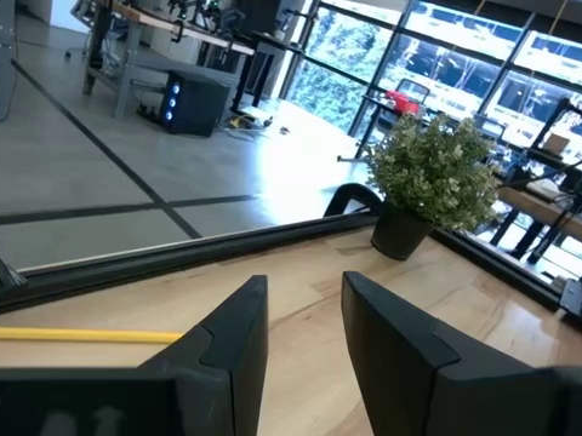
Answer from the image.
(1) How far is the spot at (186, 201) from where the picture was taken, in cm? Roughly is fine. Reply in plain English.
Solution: The distance from the camera to the spot at (186, 201) is 231 cm.
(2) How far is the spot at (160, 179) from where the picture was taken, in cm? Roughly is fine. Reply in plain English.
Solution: The distance from the camera to the spot at (160, 179) is 243 cm.
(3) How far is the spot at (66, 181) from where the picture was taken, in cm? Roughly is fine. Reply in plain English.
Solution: The distance from the camera to the spot at (66, 181) is 199 cm.
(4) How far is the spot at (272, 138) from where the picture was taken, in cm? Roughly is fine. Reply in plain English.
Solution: The distance from the camera to the spot at (272, 138) is 423 cm.
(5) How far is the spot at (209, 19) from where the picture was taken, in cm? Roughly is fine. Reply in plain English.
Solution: The distance from the camera to the spot at (209, 19) is 336 cm.
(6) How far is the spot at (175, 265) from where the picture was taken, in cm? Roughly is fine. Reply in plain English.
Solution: The distance from the camera to the spot at (175, 265) is 38 cm.
